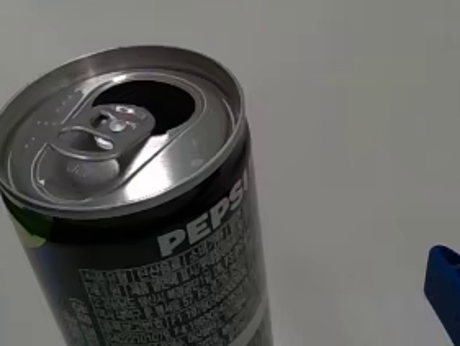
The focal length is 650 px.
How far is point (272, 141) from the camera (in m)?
0.27
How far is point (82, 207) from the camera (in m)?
0.11
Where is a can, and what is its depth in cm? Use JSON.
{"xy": [139, 210], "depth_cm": 10.6}
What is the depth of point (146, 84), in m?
0.14
